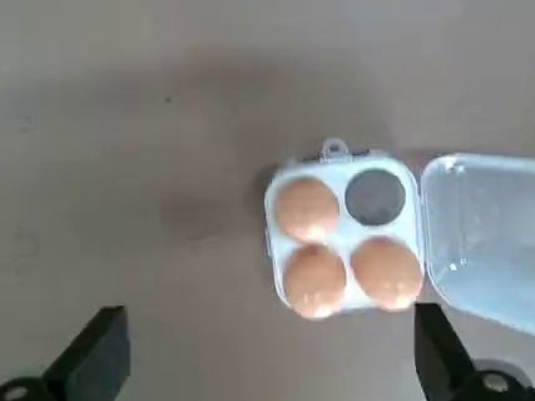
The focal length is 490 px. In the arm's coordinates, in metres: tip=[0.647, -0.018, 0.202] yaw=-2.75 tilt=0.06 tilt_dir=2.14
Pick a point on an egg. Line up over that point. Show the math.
Egg: pixel (385, 266)
Spot straight below the gripper: (287, 175)
Gap right in the picture ≈ 0.064 m
Gap up in the picture ≈ -0.062 m
Picture right, in the arm's axes = (cos(yaw), sin(yaw)) = (cos(-2.75), sin(-2.75)) = (-0.924, -0.382)
Picture up, in the arm's axes = (-sin(yaw), cos(yaw)) = (0.382, -0.924)
Move = gap right × picture right + gap up × picture up = 0.064 × (-0.924, -0.382) + (-0.062) × (0.382, -0.924) = (-0.083, 0.033) m
New position = tip + move = (0.647, -0.018) + (-0.083, 0.033) = (0.564, 0.015) m
Distance to move = √((-0.083)² + 0.033²) = 0.089 m
Already lined up (within 0.02 m)? 0.089 ≥ 0.02, so no
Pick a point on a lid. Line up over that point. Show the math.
Lid: pixel (519, 257)
Spot straight below the gripper: (287, 175)
Gap right in the picture ≈ 0.145 m
Gap up in the picture ≈ -0.049 m
Picture right, in the arm's axes = (cos(yaw), sin(yaw)) = (cos(-2.75), sin(-2.75)) = (-0.924, -0.382)
Picture up, in the arm's axes = (-sin(yaw), cos(yaw)) = (0.382, -0.924)
Move = gap right × picture right + gap up × picture up = 0.145 × (-0.924, -0.382) + (-0.049) × (0.382, -0.924) = (-0.153, -0.010) m
New position = tip + move = (0.647, -0.018) + (-0.153, -0.010) = (0.494, -0.028) m
Distance to move = √((-0.153)² + (-0.010)²) = 0.153 m
Already lined up (within 0.02 m)? 0.153 ≥ 0.02, so no
